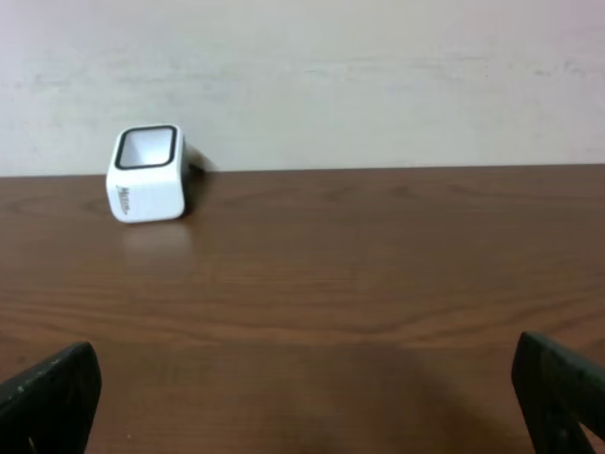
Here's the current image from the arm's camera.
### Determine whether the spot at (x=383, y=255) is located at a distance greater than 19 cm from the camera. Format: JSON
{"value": true}

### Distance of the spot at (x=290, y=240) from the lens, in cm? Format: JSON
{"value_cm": 45.1}

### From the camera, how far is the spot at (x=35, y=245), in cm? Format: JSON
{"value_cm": 46.9}

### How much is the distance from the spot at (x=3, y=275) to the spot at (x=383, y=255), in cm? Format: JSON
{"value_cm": 39.6}

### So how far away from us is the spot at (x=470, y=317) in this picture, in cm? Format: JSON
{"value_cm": 34.0}

